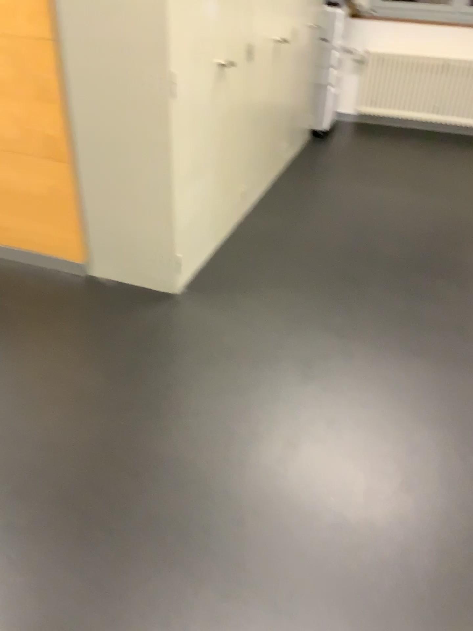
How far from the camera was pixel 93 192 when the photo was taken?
245 cm

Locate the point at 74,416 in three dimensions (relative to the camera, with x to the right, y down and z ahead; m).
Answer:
(-0.57, 0.38, 1.87)

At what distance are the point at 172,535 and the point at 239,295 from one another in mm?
1325

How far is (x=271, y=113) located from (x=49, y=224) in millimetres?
1556

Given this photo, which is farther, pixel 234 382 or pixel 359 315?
pixel 359 315

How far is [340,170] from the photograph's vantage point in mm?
4281

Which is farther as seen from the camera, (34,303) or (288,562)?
(34,303)

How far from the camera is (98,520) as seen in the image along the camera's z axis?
153 centimetres

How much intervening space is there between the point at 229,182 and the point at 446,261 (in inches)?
52.0

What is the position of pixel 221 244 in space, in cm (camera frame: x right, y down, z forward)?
(-8, -37, 302)

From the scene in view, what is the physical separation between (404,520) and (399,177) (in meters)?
3.24

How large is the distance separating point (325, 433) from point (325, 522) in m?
0.36

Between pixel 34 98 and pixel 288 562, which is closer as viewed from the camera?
pixel 288 562

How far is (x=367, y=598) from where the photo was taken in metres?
1.37

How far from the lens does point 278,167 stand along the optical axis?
3.89m

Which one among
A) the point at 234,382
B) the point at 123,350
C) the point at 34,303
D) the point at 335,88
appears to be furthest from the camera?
the point at 335,88

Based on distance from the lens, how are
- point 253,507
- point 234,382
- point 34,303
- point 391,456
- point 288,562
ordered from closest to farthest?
1. point 288,562
2. point 253,507
3. point 391,456
4. point 234,382
5. point 34,303

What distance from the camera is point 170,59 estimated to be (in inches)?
78.4

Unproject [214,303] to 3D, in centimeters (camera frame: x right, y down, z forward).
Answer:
(-10, -3, 254)

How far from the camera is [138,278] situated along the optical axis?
8.61 feet

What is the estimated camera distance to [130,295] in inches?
101

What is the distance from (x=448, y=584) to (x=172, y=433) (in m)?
0.94

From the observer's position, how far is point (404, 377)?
2143mm
